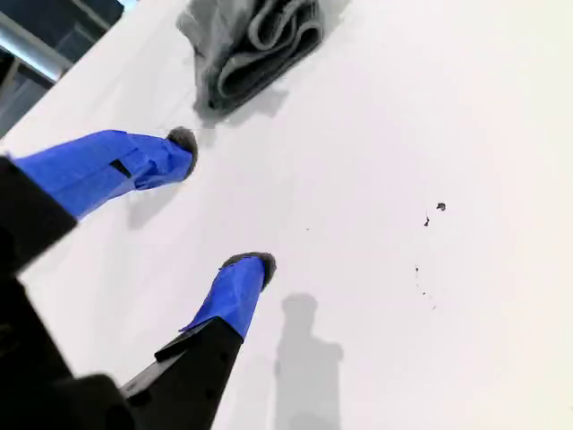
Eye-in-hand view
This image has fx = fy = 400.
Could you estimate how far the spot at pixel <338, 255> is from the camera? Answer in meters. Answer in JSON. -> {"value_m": 0.175}
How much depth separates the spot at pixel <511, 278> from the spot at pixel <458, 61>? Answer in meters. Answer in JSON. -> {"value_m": 0.041}
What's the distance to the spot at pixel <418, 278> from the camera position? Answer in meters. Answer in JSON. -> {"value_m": 0.153}
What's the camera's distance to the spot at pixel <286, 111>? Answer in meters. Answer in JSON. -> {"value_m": 0.226}
